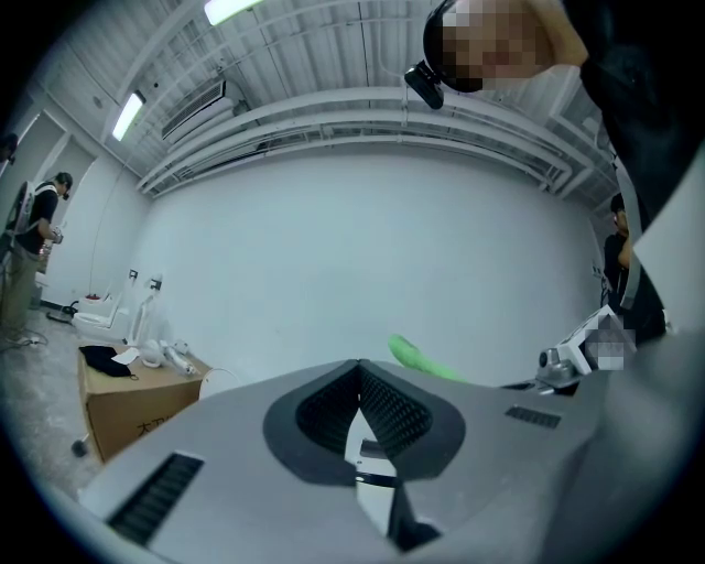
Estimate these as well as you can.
Q1. Guess how far the point at <390, 224> is from the lens. Measure in centimeters. Number only.
A1. 98.6

Q2. From where this photo was taken, how far away is the point at <418, 281> in centimeters? Number only.
A2. 85.7

Q3. What's the distance from my viewpoint to the point at <239, 191> in centimeters? Number only.
A3. 132.5

Q4. camera to the point at <350, 284> distance pls
Measure in centimeters. Number only.
A4. 90.2

Q5. Is it the point at <289, 224> or the point at <273, 143> that's closer to the camera?
A5. point at <289, 224>

Q6. Depth reading at the point at <223, 333> in centimeters? Number only.
A6. 92.2

